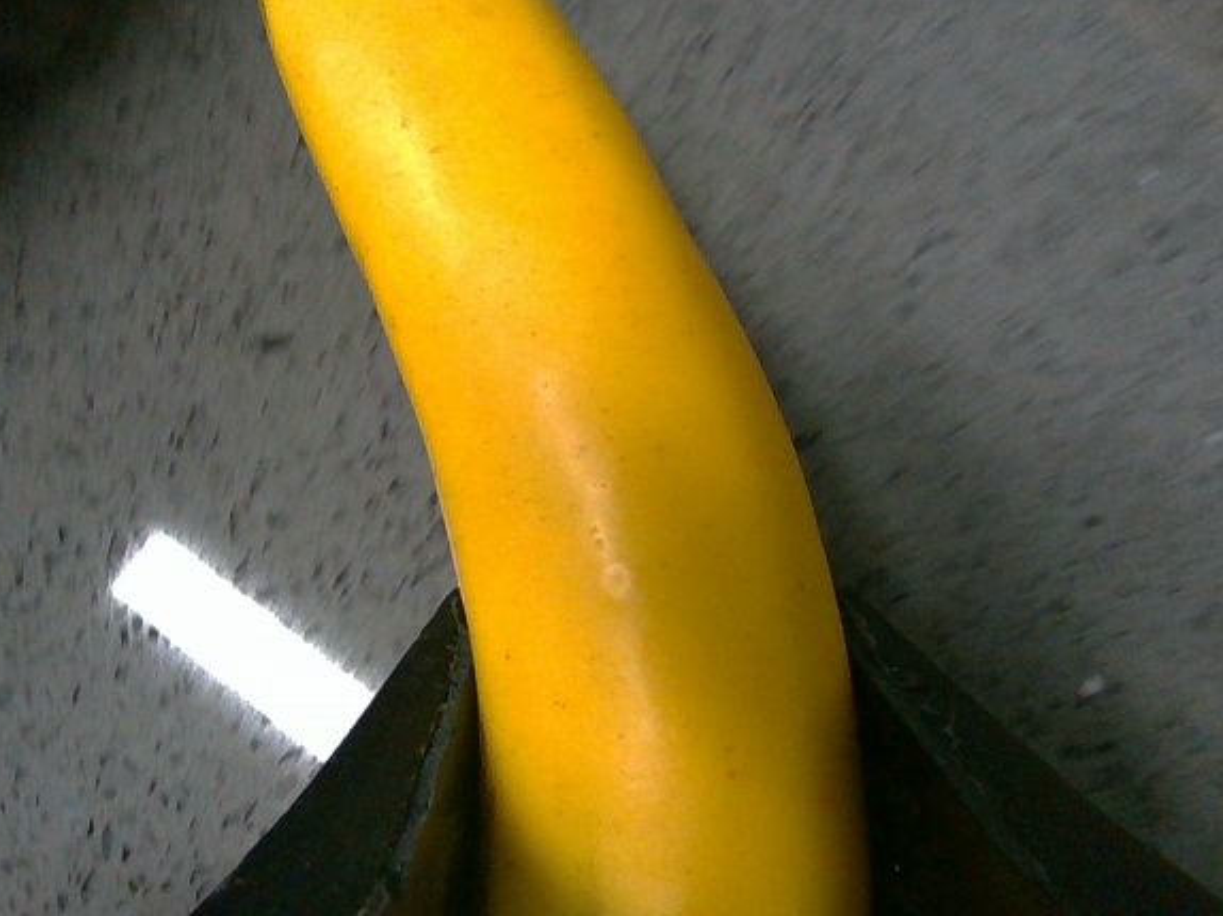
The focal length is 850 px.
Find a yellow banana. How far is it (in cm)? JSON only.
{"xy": [548, 363], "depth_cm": 7.6}
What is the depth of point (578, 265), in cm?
7.8
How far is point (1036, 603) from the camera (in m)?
0.125
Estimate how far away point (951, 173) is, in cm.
14.3
